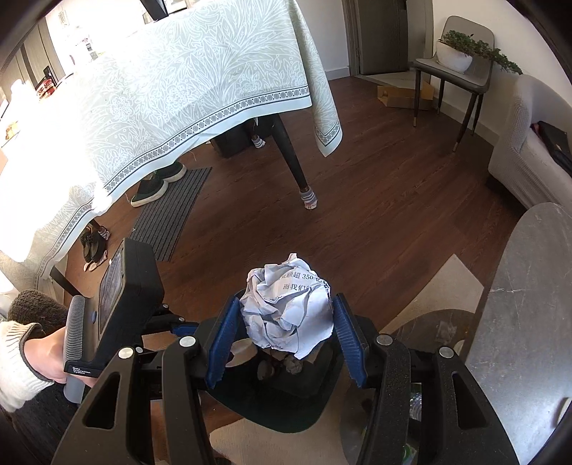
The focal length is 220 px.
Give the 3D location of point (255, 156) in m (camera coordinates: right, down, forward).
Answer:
(-0.156, -0.438, 1.076)

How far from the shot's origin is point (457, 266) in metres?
0.58

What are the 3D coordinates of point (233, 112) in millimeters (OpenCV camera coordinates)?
(-105, -261, 383)

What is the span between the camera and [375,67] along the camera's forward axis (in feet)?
5.25

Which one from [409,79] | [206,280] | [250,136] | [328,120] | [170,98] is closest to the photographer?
[170,98]

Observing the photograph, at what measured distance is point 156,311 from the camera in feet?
0.68

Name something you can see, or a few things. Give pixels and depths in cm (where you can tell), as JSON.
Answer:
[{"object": "sofa", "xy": [529, 143]}, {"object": "cloth-covered table", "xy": [161, 89], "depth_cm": 27.1}, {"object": "dark bin", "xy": [286, 411]}]

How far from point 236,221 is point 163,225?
1.304ft

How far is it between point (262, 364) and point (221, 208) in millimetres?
651

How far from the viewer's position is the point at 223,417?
1.551 ft

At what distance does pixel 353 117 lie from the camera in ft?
3.79

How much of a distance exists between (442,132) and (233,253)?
137.7 centimetres

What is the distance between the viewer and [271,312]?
102mm

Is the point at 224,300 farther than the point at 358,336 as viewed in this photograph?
Yes

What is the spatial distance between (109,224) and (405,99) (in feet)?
7.05

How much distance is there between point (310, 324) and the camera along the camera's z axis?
102 millimetres

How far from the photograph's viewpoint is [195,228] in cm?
88.3

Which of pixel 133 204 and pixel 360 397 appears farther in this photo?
pixel 133 204
